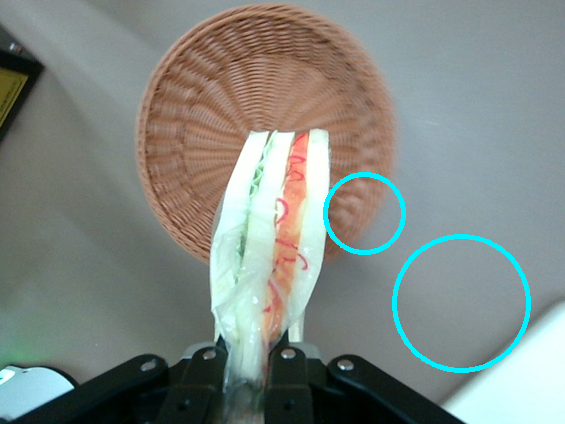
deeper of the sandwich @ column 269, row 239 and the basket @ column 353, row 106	the basket
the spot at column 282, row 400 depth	87 millimeters
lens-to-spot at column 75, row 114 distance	462 millimeters
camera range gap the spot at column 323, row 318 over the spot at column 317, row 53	69 millimeters
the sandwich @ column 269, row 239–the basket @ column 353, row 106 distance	280 millimeters
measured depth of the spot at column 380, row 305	420 millimeters
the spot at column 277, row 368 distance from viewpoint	108 millimeters
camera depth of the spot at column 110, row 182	466 millimeters
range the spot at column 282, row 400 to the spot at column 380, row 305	358 millimeters
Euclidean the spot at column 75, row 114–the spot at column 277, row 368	490 millimeters
